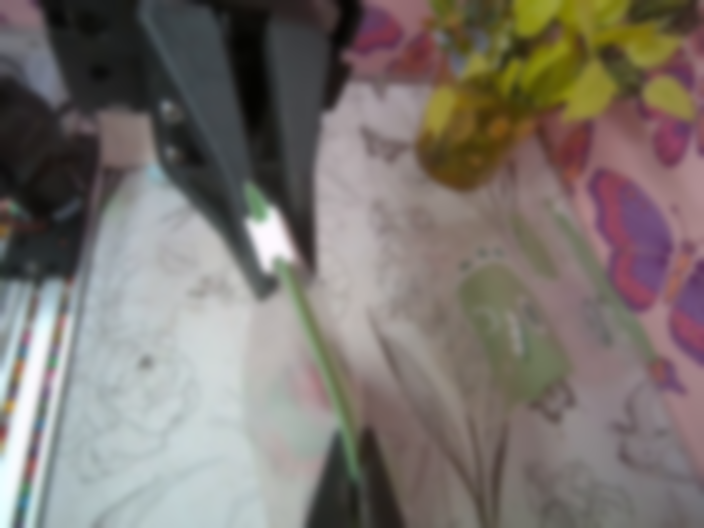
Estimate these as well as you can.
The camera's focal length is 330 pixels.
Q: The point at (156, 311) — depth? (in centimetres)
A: 39.0
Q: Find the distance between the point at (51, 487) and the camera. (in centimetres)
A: 31.3
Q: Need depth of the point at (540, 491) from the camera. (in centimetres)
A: 38.1
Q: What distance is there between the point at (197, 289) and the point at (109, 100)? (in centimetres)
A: 31.6
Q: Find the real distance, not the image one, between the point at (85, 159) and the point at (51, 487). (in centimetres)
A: 35.7
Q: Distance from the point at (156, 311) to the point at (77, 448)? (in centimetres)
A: 13.8
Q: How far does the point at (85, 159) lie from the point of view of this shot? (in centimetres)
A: 44.1
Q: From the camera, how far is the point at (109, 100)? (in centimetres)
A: 12.0
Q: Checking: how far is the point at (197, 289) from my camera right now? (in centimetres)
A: 40.8
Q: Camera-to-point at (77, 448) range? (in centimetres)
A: 32.7
